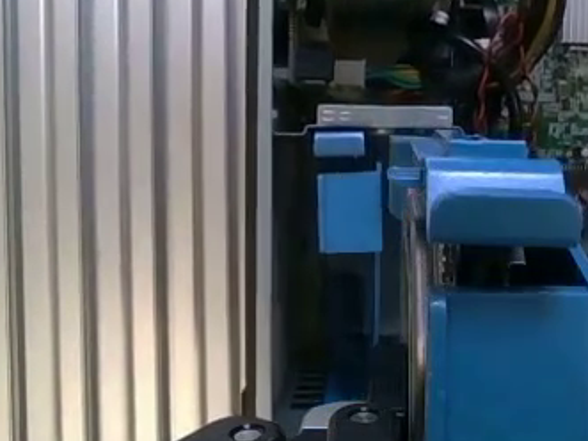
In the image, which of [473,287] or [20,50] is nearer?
[473,287]

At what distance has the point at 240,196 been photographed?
0.390m

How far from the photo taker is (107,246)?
399 millimetres

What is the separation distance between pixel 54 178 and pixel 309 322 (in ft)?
0.555

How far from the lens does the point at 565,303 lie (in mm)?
86

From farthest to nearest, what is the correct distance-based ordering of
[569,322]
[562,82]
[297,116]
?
1. [562,82]
2. [297,116]
3. [569,322]

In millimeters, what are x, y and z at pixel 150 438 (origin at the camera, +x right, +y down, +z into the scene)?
(-77, 118, 410)

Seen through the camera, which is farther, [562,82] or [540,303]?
[562,82]

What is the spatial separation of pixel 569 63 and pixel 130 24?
9.18 inches

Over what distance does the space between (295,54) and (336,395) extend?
14.2 centimetres

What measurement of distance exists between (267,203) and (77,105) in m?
0.208

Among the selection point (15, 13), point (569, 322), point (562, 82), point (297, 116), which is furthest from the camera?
point (15, 13)

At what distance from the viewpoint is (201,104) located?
386 millimetres

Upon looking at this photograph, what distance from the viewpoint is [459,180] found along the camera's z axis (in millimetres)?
87

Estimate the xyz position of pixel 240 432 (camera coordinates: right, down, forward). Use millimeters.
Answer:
(-8, 32, 111)

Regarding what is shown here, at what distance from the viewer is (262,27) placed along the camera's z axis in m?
0.211

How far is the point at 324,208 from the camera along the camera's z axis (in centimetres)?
23.0

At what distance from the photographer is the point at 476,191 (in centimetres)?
8.4

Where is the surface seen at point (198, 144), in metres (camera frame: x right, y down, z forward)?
(-0.051, -0.041, 0.389)

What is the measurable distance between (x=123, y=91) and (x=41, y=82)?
4.3 cm

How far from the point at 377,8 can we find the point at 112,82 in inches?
6.05

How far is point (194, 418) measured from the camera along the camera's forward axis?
40.6 centimetres

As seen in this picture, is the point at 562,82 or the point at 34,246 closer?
the point at 562,82
